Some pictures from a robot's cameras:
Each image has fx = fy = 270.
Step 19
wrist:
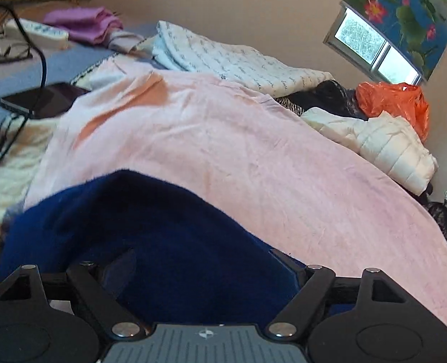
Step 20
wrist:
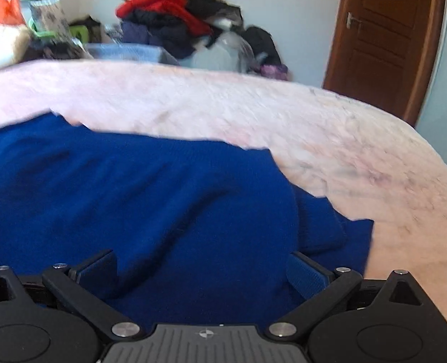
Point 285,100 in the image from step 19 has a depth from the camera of 943 millimetres.
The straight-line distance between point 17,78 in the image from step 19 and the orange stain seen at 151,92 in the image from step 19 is 245 millimetres.
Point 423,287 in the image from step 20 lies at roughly 170 millimetres from the camera.
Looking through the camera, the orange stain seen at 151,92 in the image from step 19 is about 335 millimetres away.
